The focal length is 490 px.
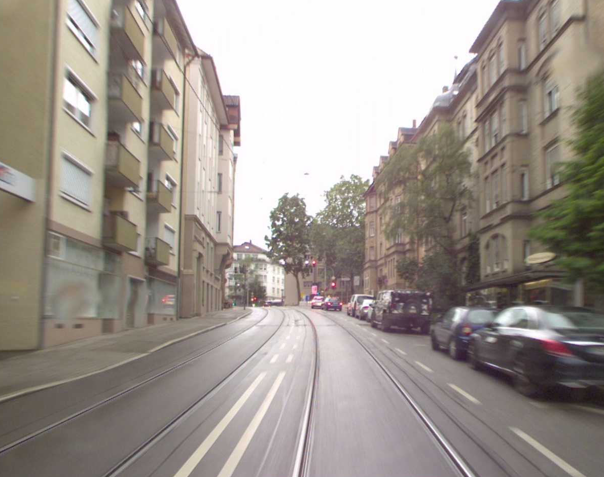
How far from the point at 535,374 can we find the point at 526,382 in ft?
0.77

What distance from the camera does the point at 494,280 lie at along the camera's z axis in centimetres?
2273

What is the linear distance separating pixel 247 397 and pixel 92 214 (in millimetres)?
12723

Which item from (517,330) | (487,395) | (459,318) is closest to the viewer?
(487,395)

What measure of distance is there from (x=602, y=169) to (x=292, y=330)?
42.1 feet

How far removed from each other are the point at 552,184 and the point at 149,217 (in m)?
19.5

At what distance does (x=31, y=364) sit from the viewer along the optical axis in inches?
461

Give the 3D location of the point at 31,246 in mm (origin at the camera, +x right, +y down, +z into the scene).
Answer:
(-7519, 292, 14404)

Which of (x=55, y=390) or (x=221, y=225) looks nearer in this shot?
(x=55, y=390)

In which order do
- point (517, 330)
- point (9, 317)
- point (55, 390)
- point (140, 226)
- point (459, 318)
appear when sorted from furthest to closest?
point (140, 226)
point (9, 317)
point (459, 318)
point (55, 390)
point (517, 330)

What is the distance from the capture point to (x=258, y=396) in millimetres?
7404

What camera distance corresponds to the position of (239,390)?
7964 mm

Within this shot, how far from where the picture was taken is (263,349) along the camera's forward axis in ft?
46.1

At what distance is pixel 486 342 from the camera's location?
9.50m

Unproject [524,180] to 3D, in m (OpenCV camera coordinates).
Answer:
(11.33, -2.82, 24.60)

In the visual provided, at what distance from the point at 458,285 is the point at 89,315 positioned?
22085 millimetres

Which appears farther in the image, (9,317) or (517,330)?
(9,317)

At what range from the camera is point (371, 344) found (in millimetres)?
14706

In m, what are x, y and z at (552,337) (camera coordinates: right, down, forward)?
(3.70, 1.44, 6.90)

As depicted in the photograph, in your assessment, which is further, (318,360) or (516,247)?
(516,247)

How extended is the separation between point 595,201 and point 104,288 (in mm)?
17766

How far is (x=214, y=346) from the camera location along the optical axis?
48.8 ft

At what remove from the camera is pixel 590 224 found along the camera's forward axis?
48.9 feet
